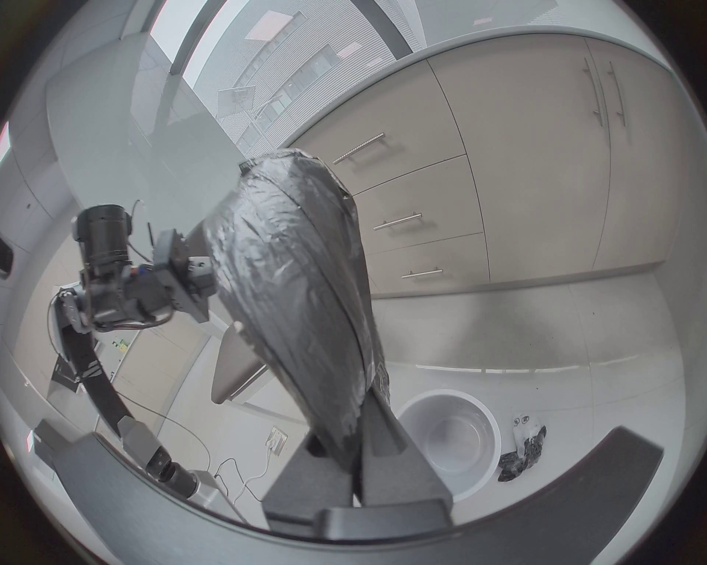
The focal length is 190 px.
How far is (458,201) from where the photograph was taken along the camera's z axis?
0.42 metres

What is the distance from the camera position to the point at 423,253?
603 mm

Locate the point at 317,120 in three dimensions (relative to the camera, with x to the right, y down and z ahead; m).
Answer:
(-0.086, -0.392, 0.371)

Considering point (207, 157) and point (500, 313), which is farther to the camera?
point (207, 157)

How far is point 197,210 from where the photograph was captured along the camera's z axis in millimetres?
905

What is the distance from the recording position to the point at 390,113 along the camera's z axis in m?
0.32

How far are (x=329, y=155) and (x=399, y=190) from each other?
208 mm

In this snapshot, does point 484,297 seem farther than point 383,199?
Yes

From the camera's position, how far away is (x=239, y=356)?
480mm

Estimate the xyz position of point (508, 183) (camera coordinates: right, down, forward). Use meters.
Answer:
(0.360, -0.228, 0.335)

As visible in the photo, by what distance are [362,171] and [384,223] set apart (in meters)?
0.17

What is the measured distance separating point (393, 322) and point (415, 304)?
0.432ft

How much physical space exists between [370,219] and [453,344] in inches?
20.79

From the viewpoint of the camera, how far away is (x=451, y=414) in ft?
1.48

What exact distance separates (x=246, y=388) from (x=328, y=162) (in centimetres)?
66.4

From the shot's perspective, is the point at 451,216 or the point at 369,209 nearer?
the point at 451,216

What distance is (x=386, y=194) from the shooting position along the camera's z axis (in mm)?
485

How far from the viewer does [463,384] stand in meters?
0.52

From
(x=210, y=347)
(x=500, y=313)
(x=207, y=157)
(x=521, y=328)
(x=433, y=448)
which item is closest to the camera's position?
(x=433, y=448)

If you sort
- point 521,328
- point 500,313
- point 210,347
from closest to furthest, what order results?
point 521,328 < point 500,313 < point 210,347

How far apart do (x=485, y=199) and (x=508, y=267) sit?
0.840 ft

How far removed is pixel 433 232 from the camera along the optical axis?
52.5 cm

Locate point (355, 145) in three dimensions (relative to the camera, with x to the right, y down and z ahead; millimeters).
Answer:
(4, -335, 405)
